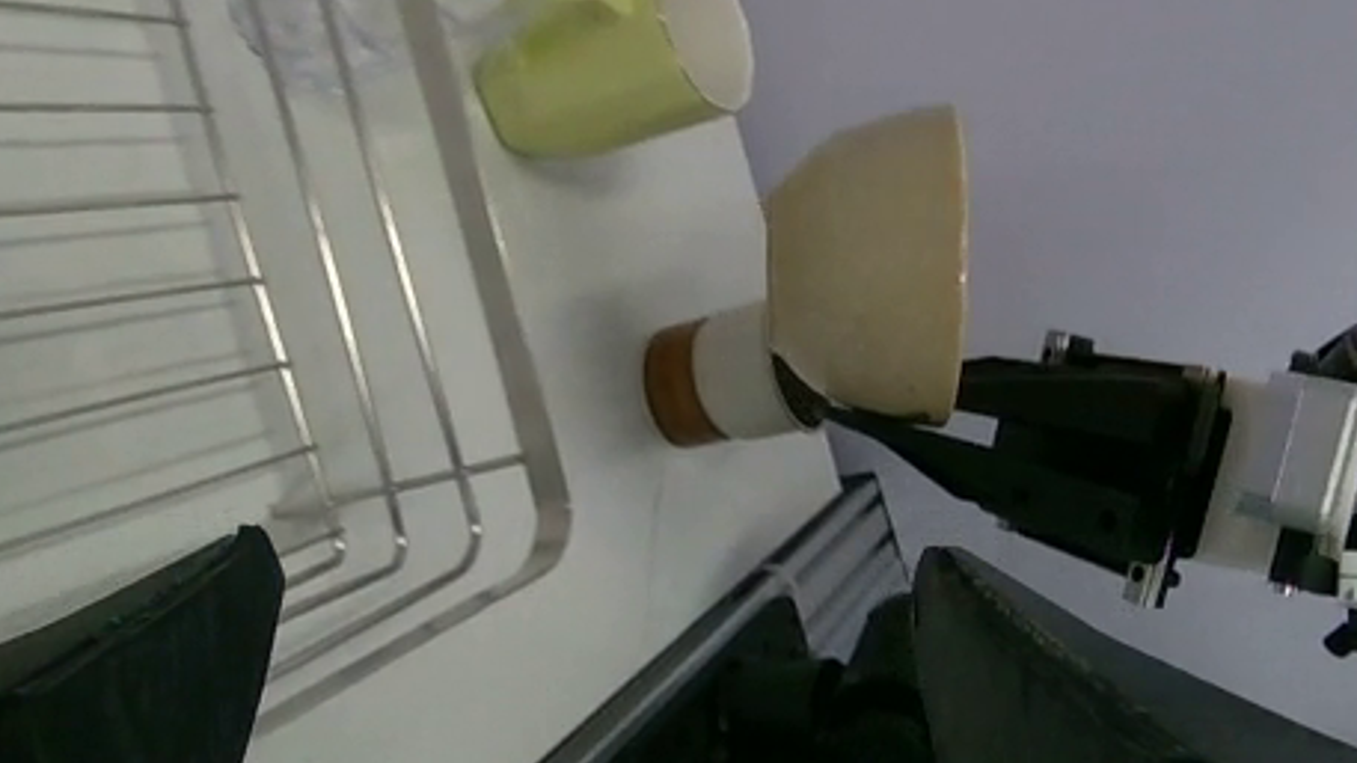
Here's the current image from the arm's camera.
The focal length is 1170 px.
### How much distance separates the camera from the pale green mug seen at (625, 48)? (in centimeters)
About 49.5 centimeters.

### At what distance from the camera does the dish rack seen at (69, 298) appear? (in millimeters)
About 362 millimeters.

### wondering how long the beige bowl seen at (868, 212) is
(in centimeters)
About 9.8 centimeters.

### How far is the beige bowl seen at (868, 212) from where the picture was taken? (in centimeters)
About 38.1 centimeters.

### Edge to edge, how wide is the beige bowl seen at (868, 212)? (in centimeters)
About 6.8 centimeters.

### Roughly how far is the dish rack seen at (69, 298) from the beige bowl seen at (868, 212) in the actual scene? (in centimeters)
About 25.6 centimeters.

